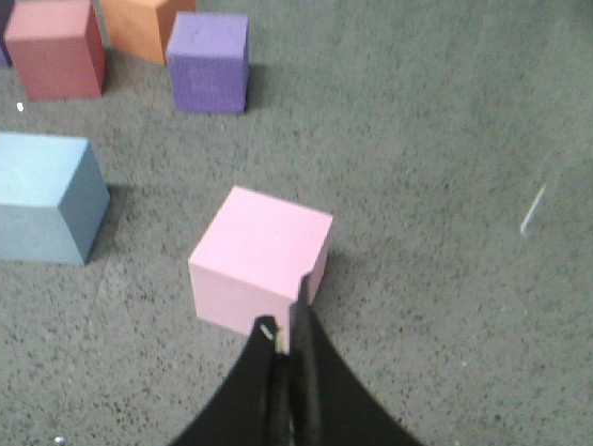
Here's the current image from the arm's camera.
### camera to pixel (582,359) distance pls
Somewhere near 316 mm.

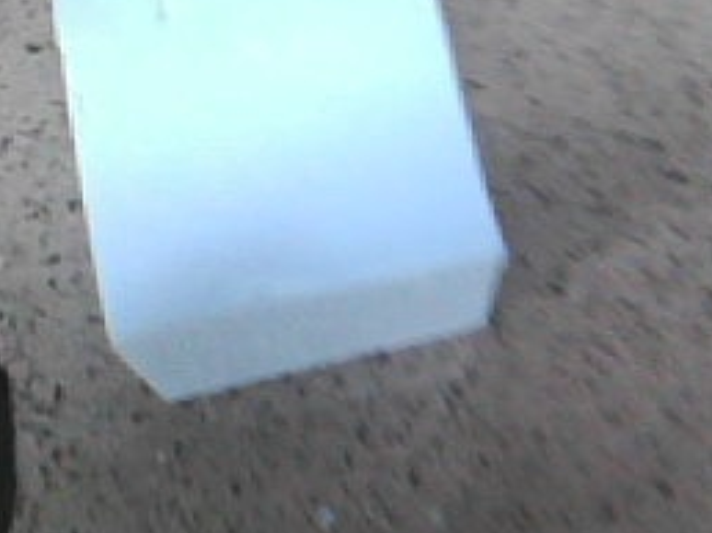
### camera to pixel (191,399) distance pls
Somewhere near 256 mm.

